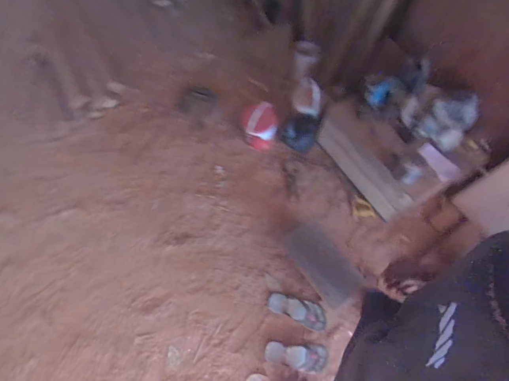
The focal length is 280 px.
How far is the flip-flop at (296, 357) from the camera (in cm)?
116.2
